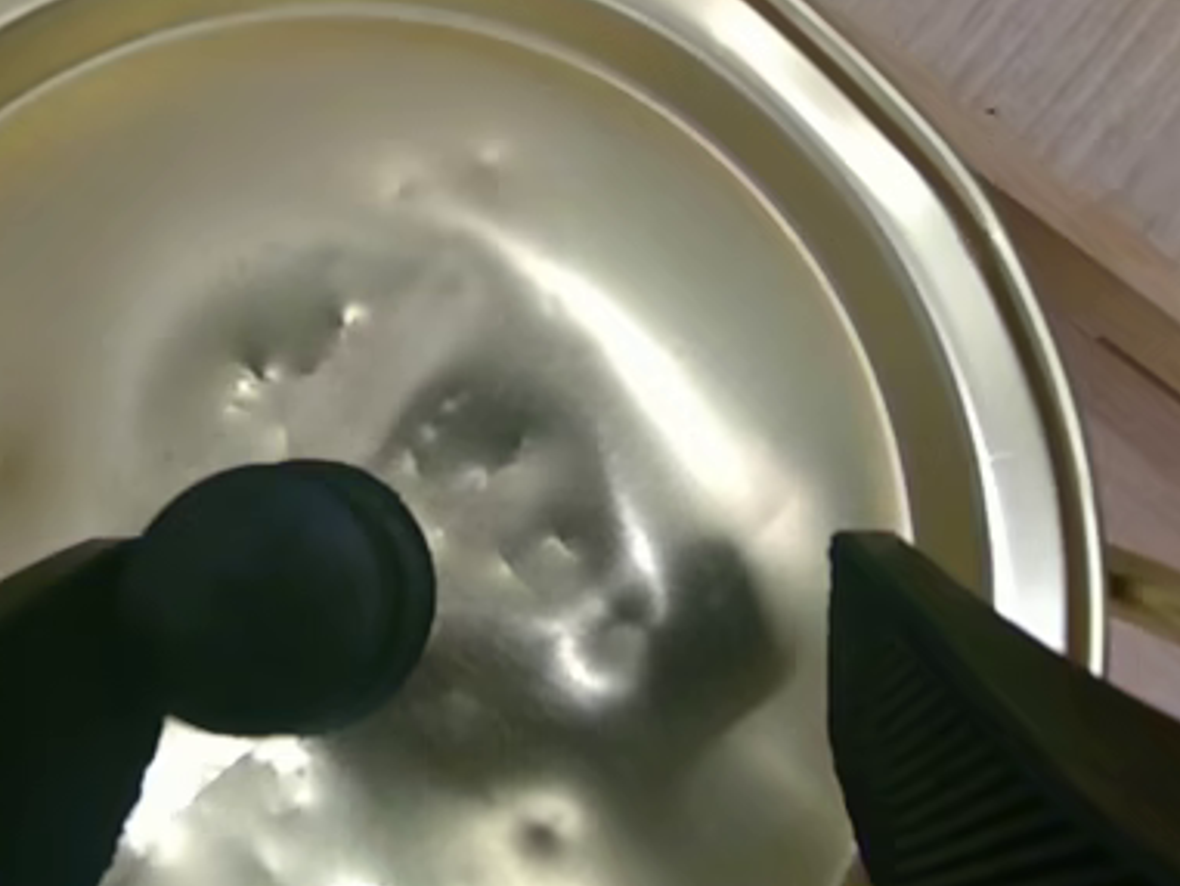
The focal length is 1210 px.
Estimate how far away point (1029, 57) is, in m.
0.212
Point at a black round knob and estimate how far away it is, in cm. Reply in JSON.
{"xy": [286, 599], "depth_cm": 10.4}
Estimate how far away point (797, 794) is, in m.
0.132
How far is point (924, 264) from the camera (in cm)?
13.9
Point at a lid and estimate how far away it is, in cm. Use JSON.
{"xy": [537, 227], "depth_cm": 13.9}
